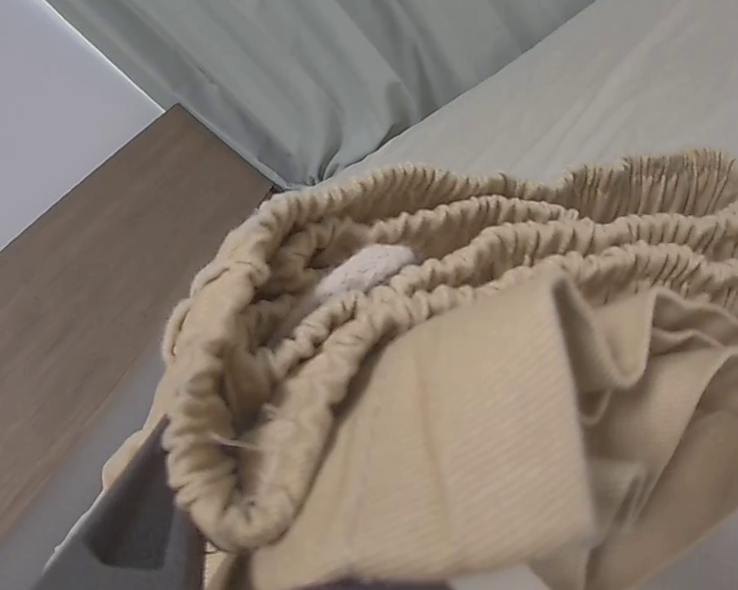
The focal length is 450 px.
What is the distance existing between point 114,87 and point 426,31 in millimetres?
923

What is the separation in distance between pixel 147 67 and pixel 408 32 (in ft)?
2.431

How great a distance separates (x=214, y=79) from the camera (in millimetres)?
1091

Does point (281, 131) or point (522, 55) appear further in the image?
point (281, 131)

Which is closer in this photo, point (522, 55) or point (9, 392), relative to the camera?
point (9, 392)

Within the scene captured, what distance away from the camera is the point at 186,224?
3.572 ft

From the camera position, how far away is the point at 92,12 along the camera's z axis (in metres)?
0.929

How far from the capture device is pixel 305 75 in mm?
1030

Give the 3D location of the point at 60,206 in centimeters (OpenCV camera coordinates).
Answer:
(-70.7, -17.5, 86.5)

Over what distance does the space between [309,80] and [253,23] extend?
0.667 feet

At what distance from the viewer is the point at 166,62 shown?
41.60 inches

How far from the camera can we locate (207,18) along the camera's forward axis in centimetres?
95.7

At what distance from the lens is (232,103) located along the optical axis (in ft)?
3.774

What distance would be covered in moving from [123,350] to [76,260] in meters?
0.232

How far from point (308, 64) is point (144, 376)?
0.837 meters

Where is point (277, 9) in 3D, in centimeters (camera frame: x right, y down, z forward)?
(-18.9, -66.7, 90.5)

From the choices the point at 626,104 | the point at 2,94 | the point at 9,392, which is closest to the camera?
the point at 626,104

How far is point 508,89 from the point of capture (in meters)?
0.788

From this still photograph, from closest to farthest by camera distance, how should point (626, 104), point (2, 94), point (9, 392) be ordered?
point (626, 104)
point (9, 392)
point (2, 94)

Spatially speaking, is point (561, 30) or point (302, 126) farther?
point (302, 126)

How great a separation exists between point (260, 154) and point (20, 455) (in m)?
0.980

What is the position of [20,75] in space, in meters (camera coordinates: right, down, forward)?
(-0.945, -0.566, 0.876)

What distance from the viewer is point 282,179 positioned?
127.7 centimetres
